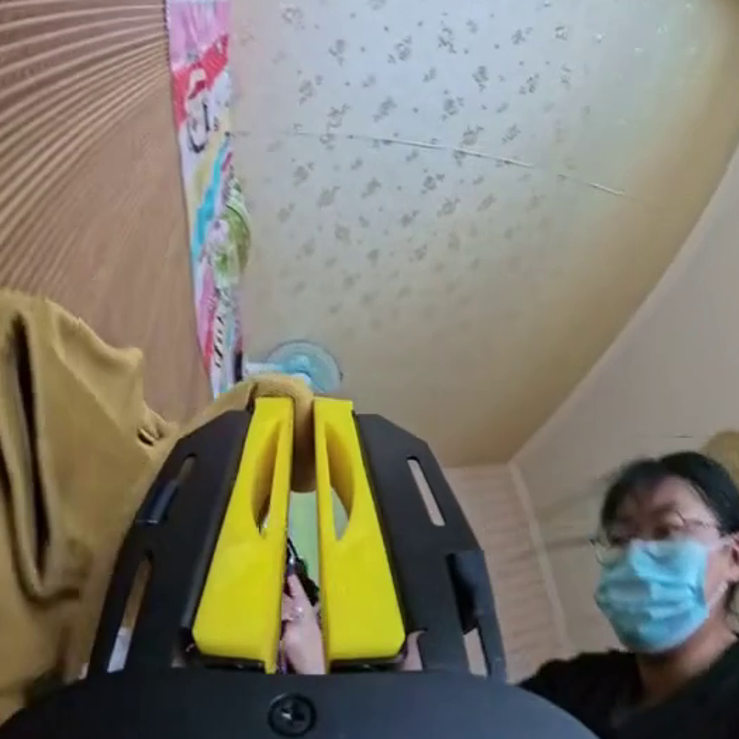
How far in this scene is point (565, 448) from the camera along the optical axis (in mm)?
3228

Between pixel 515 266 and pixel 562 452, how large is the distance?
6.709ft

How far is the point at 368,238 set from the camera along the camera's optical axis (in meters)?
1.616

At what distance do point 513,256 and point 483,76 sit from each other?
2.897 ft

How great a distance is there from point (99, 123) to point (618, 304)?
2818mm

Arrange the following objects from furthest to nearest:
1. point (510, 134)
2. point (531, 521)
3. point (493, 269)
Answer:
point (531, 521)
point (493, 269)
point (510, 134)

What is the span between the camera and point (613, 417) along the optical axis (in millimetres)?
2783

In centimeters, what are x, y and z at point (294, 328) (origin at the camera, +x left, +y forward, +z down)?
(36.3, 192.0, -20.3)

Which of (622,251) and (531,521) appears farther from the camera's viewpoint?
(531,521)

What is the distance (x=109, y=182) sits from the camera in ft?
0.930

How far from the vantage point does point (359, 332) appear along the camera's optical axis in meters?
2.042

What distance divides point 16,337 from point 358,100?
1376 mm

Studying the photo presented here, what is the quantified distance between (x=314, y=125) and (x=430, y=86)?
420 millimetres

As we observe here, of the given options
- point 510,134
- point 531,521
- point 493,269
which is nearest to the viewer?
point 510,134

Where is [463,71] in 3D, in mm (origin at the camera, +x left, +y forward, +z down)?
(-355, 1148, -1025)

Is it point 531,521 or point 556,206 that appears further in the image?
point 531,521

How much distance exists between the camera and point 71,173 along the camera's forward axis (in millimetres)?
214

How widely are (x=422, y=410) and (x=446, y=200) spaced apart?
1541 mm

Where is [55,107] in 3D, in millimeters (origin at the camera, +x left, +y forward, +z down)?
(198, 177, -183)

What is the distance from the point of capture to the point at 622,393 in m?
2.715

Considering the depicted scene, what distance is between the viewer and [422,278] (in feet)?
6.076

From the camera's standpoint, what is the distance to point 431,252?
174.9 cm
